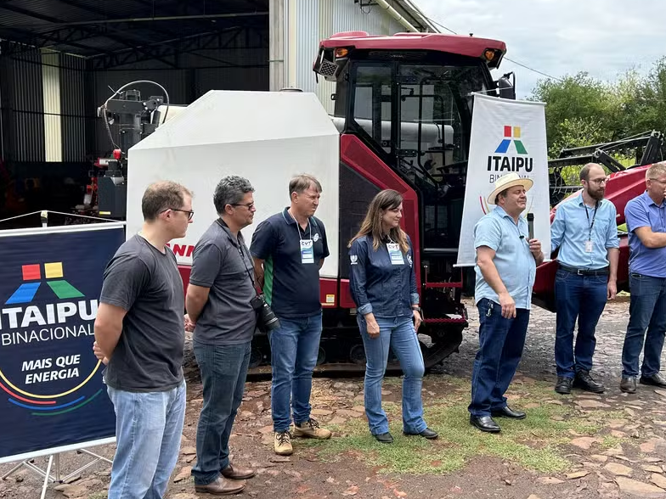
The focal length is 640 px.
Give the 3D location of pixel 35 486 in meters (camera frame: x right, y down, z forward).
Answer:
(-1.74, 1.39, 3.72)

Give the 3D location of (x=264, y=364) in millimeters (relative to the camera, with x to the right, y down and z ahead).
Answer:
(-625, 1053, 5820)

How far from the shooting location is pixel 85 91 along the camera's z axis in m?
27.5

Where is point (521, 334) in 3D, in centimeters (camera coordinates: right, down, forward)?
(133, 60, 448)

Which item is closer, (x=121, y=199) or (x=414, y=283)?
(x=414, y=283)

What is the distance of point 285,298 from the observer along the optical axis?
402 centimetres

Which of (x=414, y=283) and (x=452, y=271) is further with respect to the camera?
(x=452, y=271)

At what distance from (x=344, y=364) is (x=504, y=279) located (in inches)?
78.4

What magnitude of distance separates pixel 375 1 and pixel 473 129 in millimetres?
10042

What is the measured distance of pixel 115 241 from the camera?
3672 mm

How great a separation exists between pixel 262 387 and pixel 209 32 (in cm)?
2211

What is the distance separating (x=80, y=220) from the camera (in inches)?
464

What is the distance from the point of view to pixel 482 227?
14.2ft

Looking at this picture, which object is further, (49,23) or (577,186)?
(49,23)

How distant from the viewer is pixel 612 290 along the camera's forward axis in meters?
5.22

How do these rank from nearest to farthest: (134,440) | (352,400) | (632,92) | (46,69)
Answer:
1. (134,440)
2. (352,400)
3. (46,69)
4. (632,92)

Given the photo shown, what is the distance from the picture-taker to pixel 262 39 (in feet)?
81.3

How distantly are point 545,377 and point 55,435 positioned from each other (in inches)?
163

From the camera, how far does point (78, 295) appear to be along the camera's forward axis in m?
3.55

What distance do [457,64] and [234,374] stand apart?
338cm

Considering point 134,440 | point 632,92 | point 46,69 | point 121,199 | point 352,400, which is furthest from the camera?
point 632,92

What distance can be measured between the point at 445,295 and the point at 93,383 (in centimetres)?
317

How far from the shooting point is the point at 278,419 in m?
4.13
